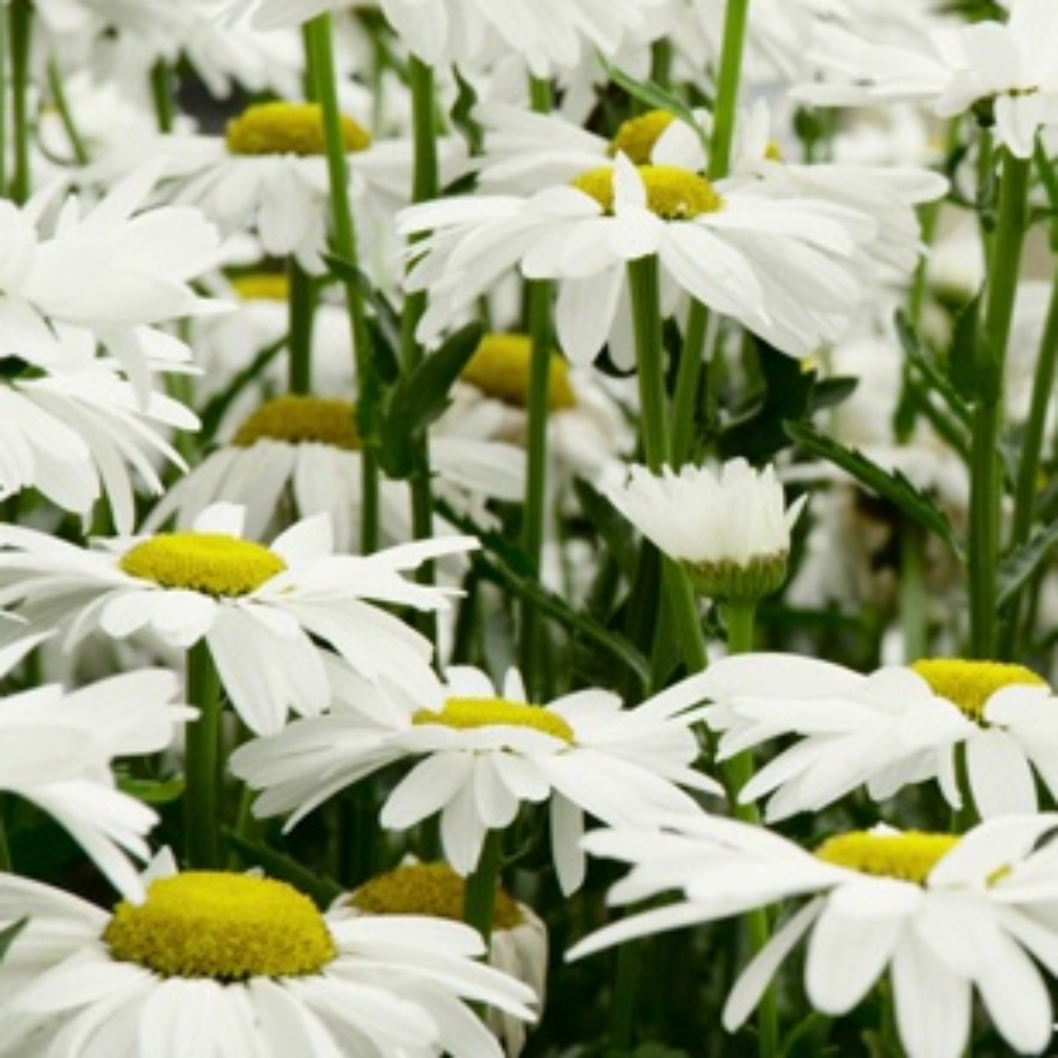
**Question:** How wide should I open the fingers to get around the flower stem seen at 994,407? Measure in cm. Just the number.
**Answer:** 0.5

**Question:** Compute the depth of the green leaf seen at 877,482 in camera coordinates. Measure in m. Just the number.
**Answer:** 0.701

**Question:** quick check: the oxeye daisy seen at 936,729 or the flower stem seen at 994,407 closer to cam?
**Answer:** oxeye daisy

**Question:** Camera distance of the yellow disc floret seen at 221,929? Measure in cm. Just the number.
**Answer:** 56.4

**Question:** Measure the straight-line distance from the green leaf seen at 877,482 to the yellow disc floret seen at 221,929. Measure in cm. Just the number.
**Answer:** 16.9

